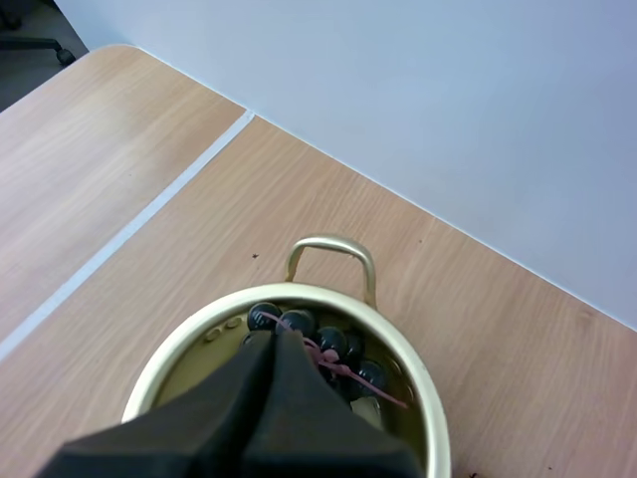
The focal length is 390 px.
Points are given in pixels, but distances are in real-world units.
Prompt: If I drew a straight line from the spot at pixel (54, 124) to the spot at pixel (222, 56), how long would it be? Round it.
Response: ~20 cm

Prompt: Let me know the depth of the spot at pixel (54, 124). Round it.
Response: ~39 cm

Prompt: Distance of the spot at pixel (397, 144) from the lens? Round it.
Response: ~29 cm

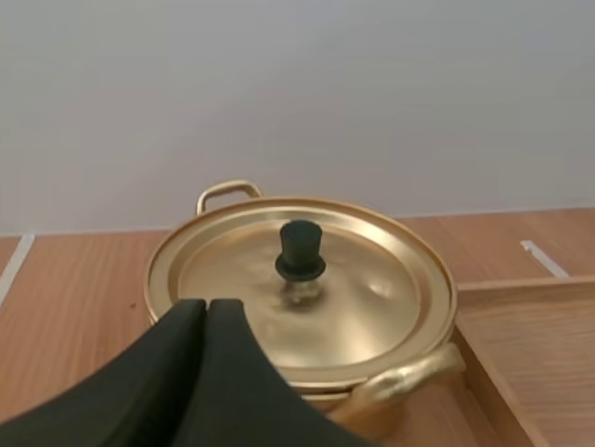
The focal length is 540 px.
Prompt: If I drew a straight line from the spot at pixel (250, 302) to the spot at pixel (336, 373), how long would it be? Round it.
Response: ~6 cm

Prompt: Let me know the depth of the spot at pixel (336, 373). Round it.
Response: ~24 cm

Prompt: Distance of the spot at pixel (509, 331) from the lens? Round it.
Response: ~37 cm

